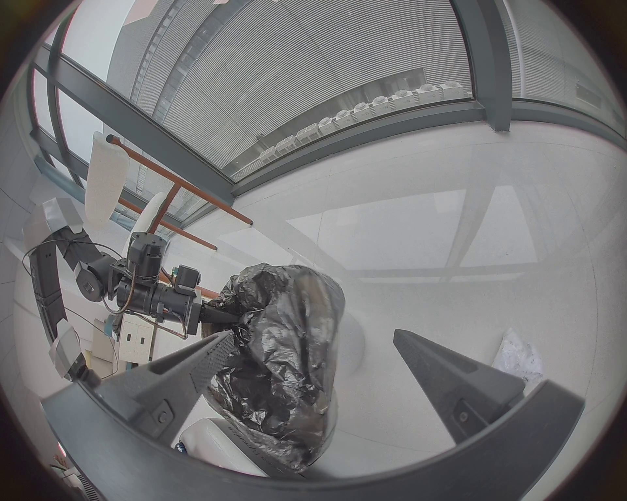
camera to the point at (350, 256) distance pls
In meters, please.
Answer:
Maybe 0.444 meters.
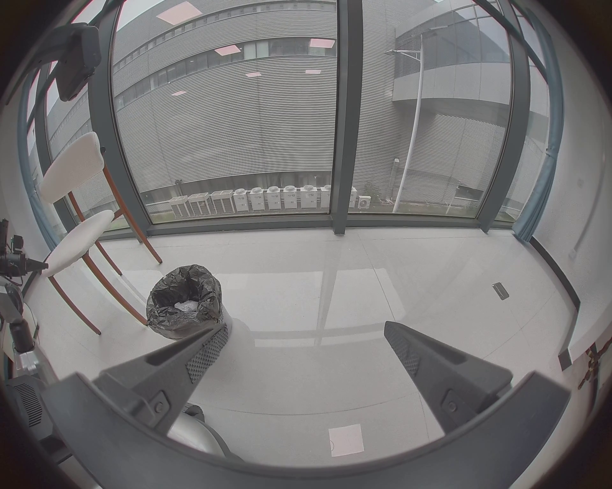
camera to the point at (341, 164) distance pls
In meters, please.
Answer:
Maybe 0.744 meters.
